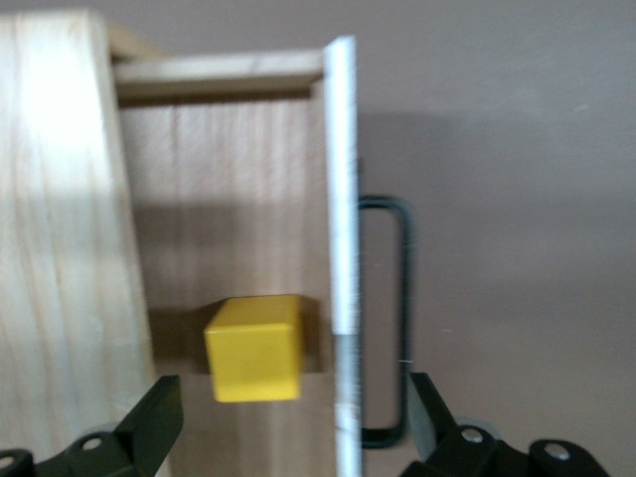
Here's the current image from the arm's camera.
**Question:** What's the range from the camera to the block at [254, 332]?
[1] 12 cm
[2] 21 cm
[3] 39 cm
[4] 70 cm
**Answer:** 2

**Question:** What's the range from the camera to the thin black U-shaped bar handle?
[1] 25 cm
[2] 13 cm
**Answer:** 1

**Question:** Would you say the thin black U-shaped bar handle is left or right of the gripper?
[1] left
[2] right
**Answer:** 2

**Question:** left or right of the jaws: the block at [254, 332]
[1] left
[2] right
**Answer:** 1

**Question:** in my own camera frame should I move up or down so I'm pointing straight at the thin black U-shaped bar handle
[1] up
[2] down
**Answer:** 2

